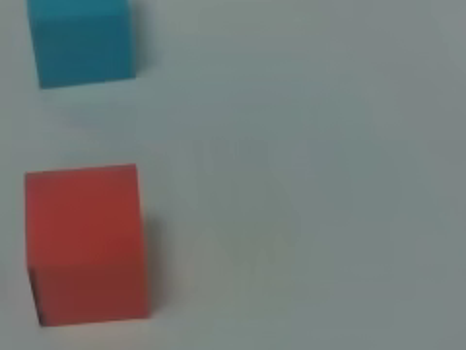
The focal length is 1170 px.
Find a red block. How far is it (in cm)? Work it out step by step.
Pixel: (82, 212)
Edges: (78, 170), (92, 321)
Size in the image = sqrt((92 - 78)**2 + (321 - 170)**2) = 152 px
Actual size ~ 5.4 cm
Distance from the camera = focal length * actual size / size in the image = 1170 * 5.4 / 152 = 41.6 cm
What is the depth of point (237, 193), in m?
0.452
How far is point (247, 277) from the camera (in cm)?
42.7
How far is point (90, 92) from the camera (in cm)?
49.0
